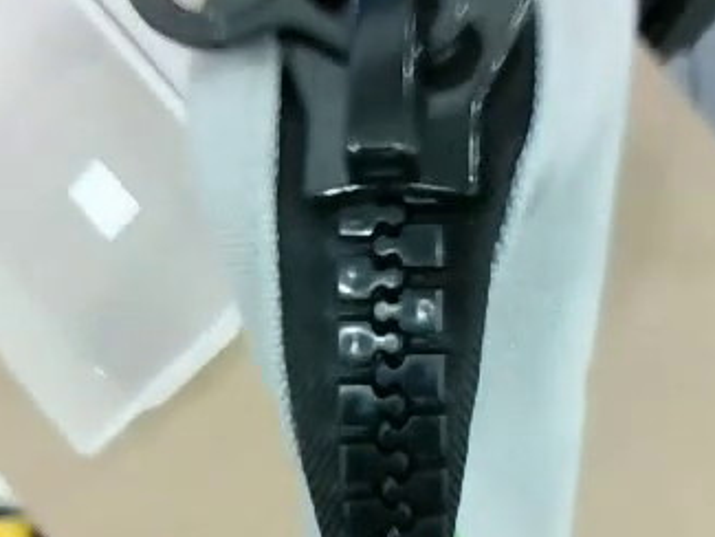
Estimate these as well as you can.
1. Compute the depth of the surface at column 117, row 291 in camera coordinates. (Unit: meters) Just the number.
0.579
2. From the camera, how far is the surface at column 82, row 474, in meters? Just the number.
0.597
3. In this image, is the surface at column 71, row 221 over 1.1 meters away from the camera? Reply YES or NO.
NO.
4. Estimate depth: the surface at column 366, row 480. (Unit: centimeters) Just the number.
9.9
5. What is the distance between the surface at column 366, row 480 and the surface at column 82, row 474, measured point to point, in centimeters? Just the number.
56.1
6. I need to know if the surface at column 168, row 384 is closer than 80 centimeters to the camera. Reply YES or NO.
YES.
